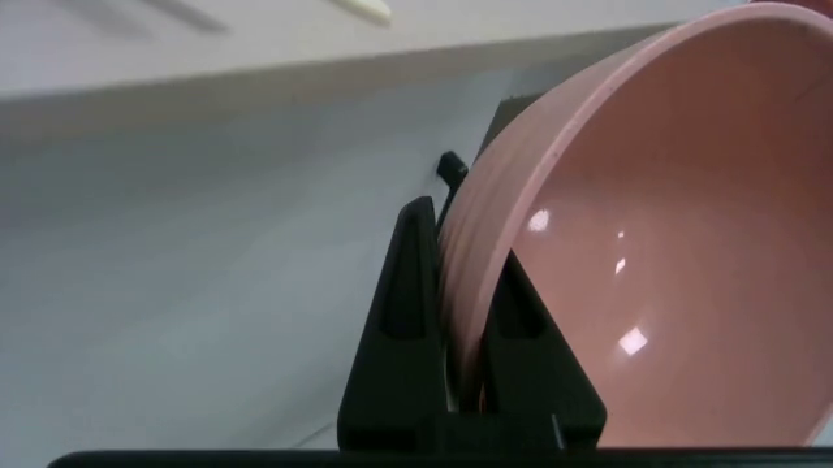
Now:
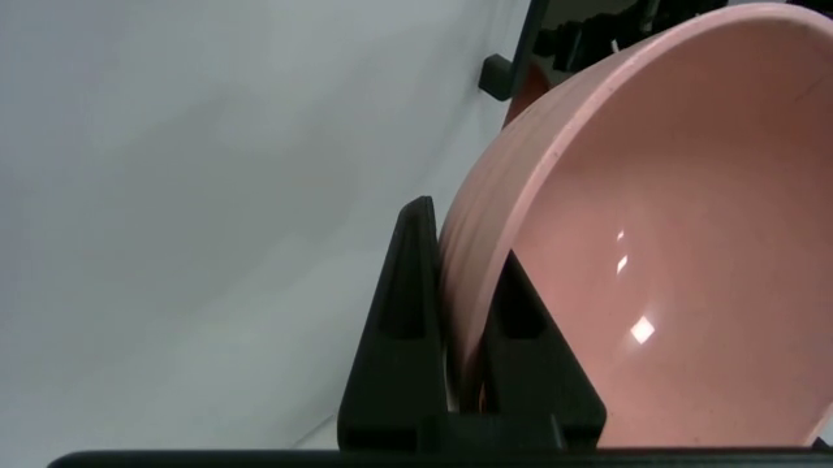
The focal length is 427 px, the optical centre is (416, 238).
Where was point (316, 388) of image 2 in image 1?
[261, 431]
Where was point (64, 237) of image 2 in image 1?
[134, 328]
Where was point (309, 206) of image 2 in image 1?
[282, 305]
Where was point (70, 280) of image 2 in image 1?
[127, 352]
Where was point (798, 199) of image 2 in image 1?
hidden
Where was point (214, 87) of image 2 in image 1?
[241, 251]
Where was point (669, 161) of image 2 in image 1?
hidden
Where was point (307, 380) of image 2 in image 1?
[255, 424]
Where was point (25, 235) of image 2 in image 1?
[115, 328]
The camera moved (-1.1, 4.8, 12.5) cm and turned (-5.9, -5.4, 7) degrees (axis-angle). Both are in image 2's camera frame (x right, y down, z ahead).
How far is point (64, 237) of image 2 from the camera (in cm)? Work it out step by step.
In image 1: (134, 328)
Lens distortion: small
With the camera's turn undone = (134, 328) rotated by (5.9, 5.4, -7) degrees = (202, 308)
Disparity in x = 202 - 64 = 138 px
Pixels from centre = 202 - 416 = -214 px
Depth = (focal length * move right - pixels from centre * move ahead) / disparity = (427 * (-1.1) - (-214) * 12.5) / 138 = (-469.7 - (-2675)) / 138 = 2205.3 / 138 = 16.0 cm
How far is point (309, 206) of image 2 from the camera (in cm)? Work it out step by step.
In image 1: (282, 305)
Lens distortion: small
With the camera's turn undone = (282, 305) rotated by (5.9, 5.4, -7) degrees = (332, 272)
Disparity in y = 272 - 206 = 66 px
Pixels from centre = 272 - 238 = 34 px
Depth = (focal length * move down - pixels from centre * move ahead) / disparity = (427 * 4.8 - 34 * 12.5) / 66 = (2049.6 - 425) / 66 = 1624.6 / 66 = 24.6 cm
